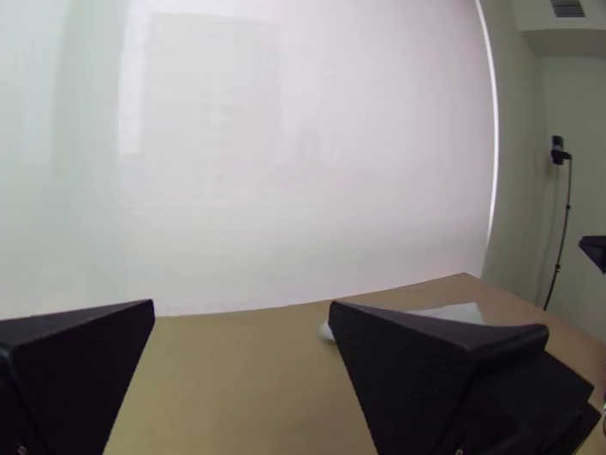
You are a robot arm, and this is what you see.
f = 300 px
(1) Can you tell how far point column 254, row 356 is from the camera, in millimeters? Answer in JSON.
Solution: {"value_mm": 437}
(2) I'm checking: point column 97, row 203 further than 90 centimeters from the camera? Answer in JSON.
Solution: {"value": false}
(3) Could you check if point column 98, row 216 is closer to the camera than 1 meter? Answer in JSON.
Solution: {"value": true}
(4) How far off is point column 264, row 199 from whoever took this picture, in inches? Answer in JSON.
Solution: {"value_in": 22.9}
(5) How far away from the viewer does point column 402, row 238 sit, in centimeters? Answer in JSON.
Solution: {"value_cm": 78.5}
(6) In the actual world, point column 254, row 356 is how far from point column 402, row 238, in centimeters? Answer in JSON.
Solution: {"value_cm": 52.2}
